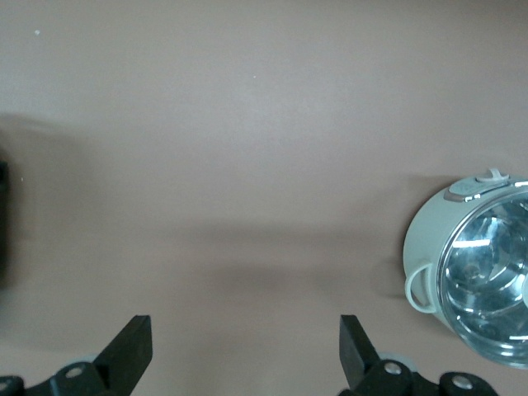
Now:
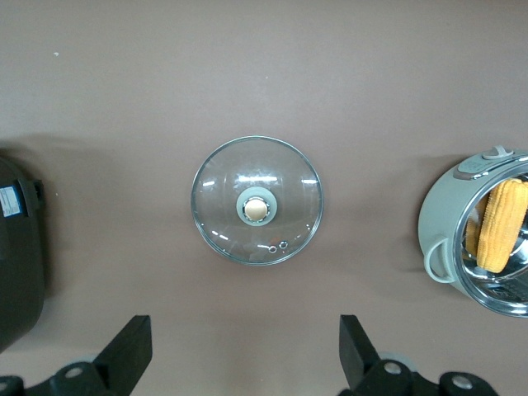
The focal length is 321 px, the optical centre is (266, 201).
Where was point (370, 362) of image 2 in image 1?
on the gripper
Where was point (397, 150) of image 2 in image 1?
[386, 166]
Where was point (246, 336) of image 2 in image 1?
[210, 351]
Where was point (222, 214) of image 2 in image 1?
[197, 221]
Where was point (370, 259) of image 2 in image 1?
[349, 280]
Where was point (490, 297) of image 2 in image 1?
[475, 333]
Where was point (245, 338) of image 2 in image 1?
[209, 354]
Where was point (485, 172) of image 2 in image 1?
[477, 195]
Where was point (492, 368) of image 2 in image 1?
out of view
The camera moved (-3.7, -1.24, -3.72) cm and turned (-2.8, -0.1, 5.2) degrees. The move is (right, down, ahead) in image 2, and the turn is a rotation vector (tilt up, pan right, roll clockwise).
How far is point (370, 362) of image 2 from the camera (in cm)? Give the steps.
Same point in image 1: it moves with the camera, so can't triangulate
Depth ≈ 11.3 cm
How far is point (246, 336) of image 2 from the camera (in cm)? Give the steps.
Same point in image 1: (210, 351)
Lens distortion: small
Corrected for the turn = (210, 351) rotated by (2.8, 0.1, -5.2) degrees = (225, 337)
Disparity in x = 225 - 246 = -21 px
Pixels from centre = 225 - 266 = -41 px
Depth = (focal length × move right - pixels from centre × move ahead) / disparity = (321 × (-3.7) - (-41) × (-3.72)) / (-21) = (-1187.7 - 152.52) / (-21) = -1340.22 / (-21) = 63.8 cm
